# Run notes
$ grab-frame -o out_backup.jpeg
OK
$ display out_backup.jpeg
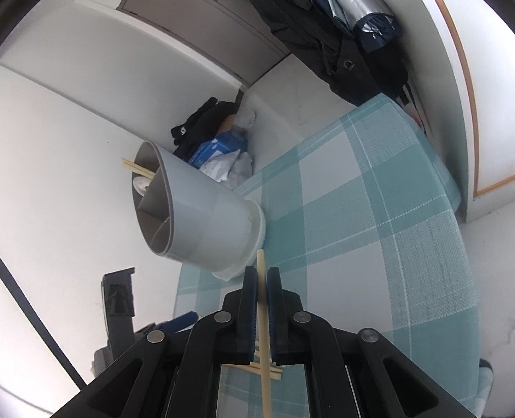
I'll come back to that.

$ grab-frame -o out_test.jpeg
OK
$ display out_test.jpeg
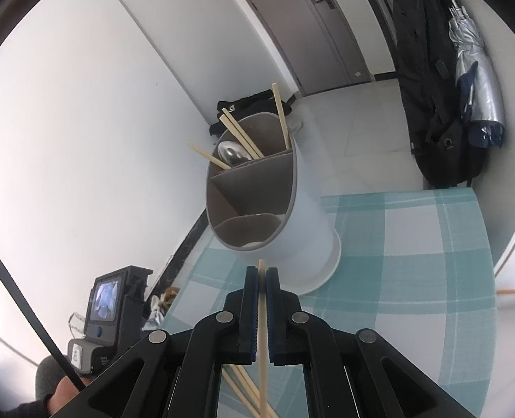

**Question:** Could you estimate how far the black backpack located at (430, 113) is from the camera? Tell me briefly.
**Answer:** Somewhere near 26.4 centimeters.

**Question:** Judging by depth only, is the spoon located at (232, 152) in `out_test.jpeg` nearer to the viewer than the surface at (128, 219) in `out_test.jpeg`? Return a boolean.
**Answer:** true

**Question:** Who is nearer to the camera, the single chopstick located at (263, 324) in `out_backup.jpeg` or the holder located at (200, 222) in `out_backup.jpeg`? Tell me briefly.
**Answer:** Closer: the single chopstick

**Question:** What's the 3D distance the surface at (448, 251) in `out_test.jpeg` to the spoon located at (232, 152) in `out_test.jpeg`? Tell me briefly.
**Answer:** Estimated: 26.9 centimeters.

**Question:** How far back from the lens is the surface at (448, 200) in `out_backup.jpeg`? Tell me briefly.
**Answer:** The depth is 11.4 centimeters.

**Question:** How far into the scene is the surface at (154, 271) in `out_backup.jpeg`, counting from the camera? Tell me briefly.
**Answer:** Close to 104.0 centimeters.

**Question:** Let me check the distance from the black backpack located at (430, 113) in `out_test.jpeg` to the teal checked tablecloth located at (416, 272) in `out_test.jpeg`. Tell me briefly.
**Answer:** Best guess: 28.4 centimeters.

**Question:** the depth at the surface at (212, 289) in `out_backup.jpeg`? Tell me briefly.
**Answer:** 30.2 centimeters.

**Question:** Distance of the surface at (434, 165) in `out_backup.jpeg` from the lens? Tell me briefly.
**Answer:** The surface at (434, 165) in `out_backup.jpeg` sits about 13.4 centimeters away.

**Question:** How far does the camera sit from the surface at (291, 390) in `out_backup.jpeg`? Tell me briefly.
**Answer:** Close to 13.8 centimeters.

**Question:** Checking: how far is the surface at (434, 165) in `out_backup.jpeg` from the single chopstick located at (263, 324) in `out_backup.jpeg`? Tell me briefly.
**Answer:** roughly 17.6 centimeters

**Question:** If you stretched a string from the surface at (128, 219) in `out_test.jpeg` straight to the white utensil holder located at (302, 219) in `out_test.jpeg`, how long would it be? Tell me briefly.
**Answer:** ~100.3 centimeters

